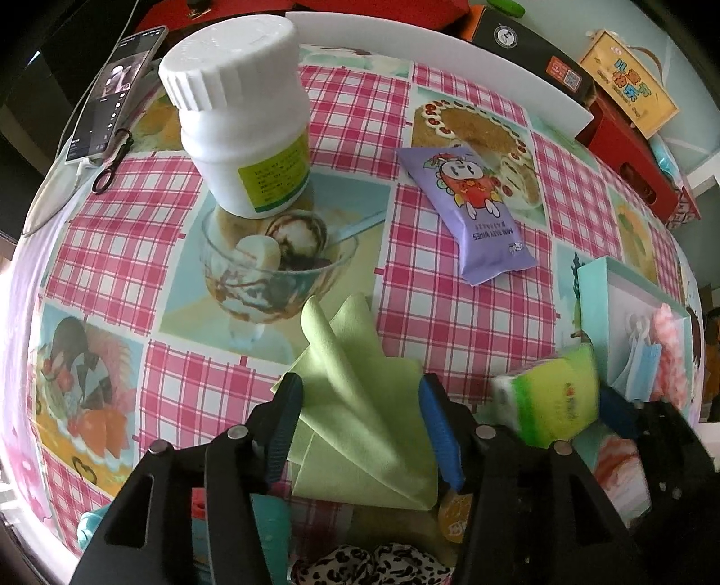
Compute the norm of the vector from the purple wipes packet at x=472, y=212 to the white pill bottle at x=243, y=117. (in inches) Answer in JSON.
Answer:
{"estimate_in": 4.9}
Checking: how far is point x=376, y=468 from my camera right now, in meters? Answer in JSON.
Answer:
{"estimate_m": 0.108}
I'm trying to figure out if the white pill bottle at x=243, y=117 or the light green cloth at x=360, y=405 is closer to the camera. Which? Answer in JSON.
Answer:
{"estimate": "white pill bottle"}
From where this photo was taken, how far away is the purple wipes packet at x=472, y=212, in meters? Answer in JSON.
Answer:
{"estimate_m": 0.140}
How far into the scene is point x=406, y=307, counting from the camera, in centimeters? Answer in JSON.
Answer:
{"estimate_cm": 14.2}
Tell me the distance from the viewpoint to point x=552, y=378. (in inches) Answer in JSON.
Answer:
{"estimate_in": 4.1}
